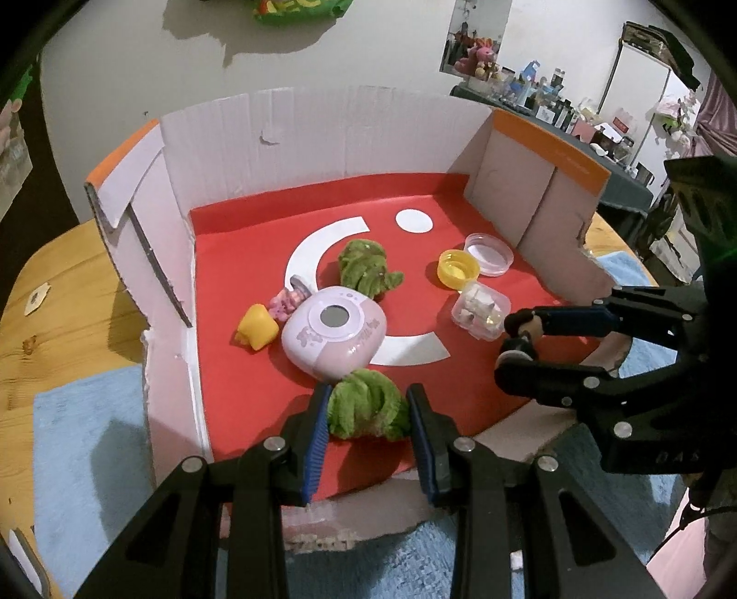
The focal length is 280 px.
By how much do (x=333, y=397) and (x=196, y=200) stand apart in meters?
0.174

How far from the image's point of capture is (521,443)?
9.7cm

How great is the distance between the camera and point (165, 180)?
0.433 feet

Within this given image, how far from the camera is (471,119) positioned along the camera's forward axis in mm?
194

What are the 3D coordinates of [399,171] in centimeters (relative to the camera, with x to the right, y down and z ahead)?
(2.7, -13.0, 22.3)

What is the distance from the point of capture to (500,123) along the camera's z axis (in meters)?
0.193

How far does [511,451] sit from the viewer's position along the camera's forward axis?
0.308ft

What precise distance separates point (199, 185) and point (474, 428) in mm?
235

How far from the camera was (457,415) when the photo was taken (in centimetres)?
13.4

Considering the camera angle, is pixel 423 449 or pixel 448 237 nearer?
pixel 423 449

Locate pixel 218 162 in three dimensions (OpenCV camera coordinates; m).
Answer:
(-0.105, -0.110, 0.155)

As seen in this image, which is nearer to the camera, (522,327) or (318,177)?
(522,327)

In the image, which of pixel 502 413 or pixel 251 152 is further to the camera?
pixel 251 152

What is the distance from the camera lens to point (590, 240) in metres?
0.296

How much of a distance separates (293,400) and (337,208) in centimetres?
16.4

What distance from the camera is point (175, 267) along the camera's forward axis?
0.451ft

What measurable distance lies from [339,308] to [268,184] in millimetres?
125
